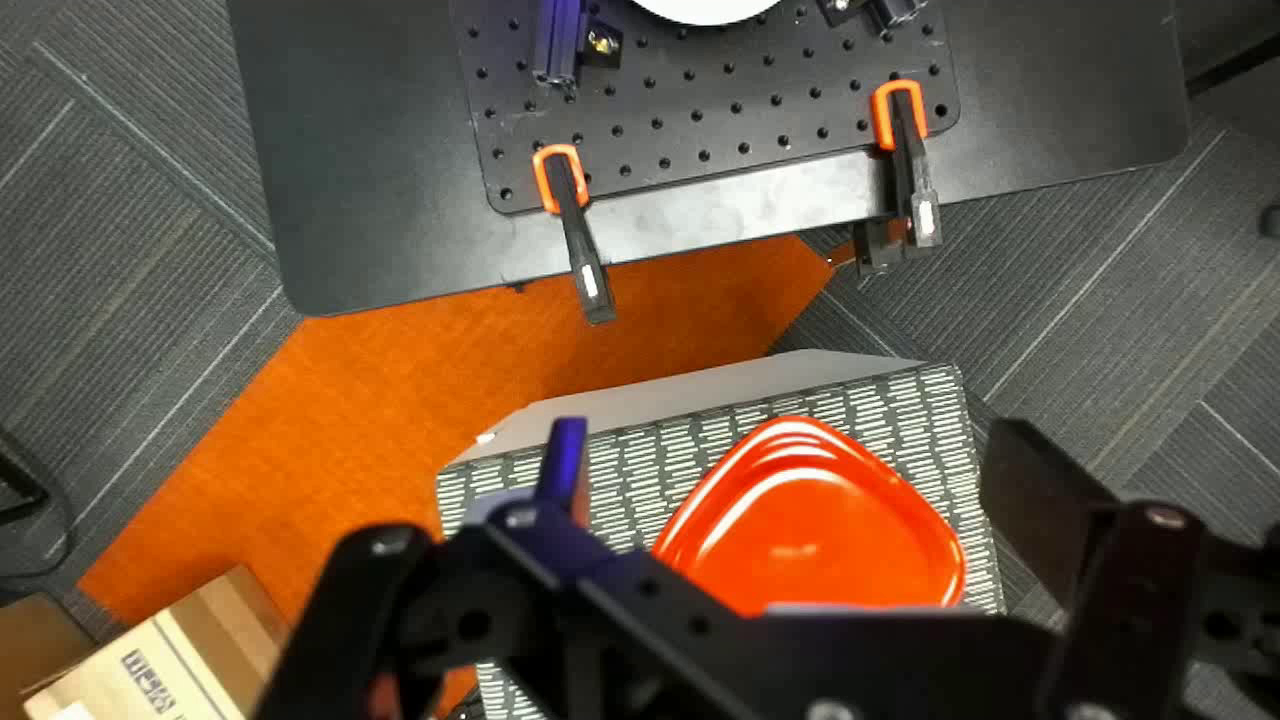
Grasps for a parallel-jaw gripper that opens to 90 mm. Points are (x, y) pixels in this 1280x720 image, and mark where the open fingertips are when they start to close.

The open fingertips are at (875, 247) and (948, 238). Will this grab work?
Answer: No

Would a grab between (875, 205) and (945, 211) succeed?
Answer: Yes

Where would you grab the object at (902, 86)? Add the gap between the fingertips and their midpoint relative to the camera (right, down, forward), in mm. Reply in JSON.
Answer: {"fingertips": [[873, 170], [934, 165]], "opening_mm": 40, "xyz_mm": [167, -125, 474]}

